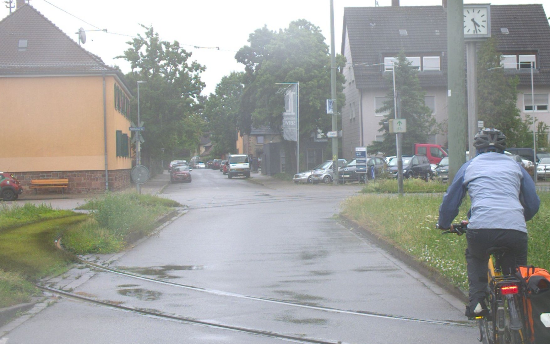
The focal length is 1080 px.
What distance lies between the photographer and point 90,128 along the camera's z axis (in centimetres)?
6025

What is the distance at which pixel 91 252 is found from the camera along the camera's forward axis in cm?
1812

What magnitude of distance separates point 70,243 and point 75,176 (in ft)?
132

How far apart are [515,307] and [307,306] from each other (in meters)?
5.46

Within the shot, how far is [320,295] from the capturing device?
12.0 meters

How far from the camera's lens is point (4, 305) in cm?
1060

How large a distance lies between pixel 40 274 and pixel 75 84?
1852 inches

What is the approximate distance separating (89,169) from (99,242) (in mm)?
41918

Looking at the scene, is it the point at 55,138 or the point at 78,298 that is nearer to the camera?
the point at 78,298

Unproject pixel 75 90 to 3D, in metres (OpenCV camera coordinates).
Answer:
(-11.16, -4.52, 60.15)

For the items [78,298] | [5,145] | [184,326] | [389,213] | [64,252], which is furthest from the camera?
[5,145]

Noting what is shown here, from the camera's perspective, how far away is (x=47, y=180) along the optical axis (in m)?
59.9

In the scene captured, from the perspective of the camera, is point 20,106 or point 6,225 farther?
point 20,106

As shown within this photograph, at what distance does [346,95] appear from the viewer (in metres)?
77.5

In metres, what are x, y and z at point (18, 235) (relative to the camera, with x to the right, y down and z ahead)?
(-5.16, 1.28, 21.66)

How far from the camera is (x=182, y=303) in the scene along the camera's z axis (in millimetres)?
11659

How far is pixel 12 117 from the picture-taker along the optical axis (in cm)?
5992

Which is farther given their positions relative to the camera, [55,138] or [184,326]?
[55,138]

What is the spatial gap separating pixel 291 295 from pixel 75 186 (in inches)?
1949

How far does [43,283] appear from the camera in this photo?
1370 centimetres

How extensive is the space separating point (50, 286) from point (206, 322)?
3.82 meters

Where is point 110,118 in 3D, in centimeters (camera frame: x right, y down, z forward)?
(-924, -299, 6033)

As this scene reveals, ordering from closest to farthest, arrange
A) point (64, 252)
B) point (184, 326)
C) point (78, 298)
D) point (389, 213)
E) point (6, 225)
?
point (184, 326) < point (78, 298) < point (64, 252) < point (389, 213) < point (6, 225)
